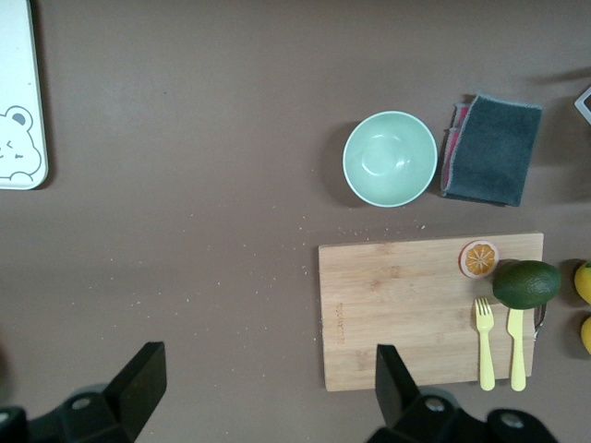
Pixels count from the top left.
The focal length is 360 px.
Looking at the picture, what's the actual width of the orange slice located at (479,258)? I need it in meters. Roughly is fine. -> Looks like 0.06 meters.
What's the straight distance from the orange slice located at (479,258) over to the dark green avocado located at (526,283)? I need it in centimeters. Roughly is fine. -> They're about 7 centimeters apart.
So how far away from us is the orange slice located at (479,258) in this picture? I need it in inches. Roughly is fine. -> It's roughly 20 inches from the lens.
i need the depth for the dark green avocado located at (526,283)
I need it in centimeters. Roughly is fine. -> About 47 centimeters.
